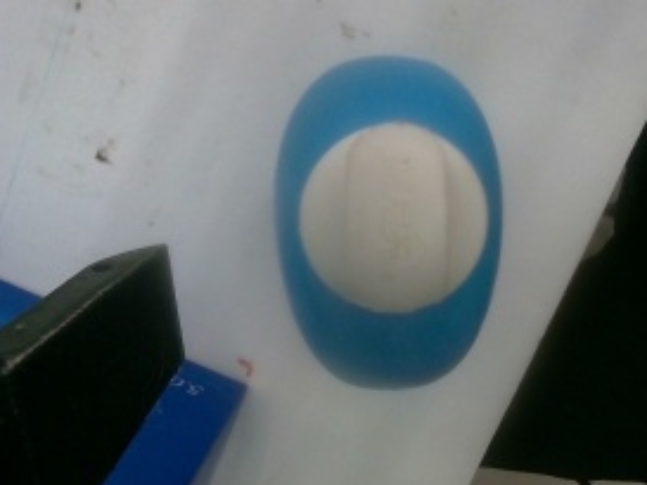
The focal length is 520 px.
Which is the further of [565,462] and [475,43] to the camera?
[565,462]

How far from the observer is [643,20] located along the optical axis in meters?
0.247

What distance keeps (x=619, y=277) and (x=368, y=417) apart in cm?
23.0

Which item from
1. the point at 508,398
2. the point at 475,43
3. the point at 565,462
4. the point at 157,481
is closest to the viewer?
the point at 157,481

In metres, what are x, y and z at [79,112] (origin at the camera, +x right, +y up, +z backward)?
(-0.126, 0.068, -0.283)

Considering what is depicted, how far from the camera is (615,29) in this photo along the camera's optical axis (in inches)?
9.81

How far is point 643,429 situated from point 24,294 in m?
0.432

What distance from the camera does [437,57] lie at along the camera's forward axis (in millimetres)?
260

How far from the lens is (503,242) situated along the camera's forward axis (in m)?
0.269

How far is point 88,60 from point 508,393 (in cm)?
28.7

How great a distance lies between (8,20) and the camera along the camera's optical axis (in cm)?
28.0

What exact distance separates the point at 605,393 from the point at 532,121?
242 mm

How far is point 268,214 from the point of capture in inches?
10.99

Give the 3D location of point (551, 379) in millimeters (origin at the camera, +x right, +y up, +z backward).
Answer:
(178, -108, -384)

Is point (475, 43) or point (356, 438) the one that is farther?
point (356, 438)

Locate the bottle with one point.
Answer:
(392, 214)

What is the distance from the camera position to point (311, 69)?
10.53 inches

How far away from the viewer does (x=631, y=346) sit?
365mm
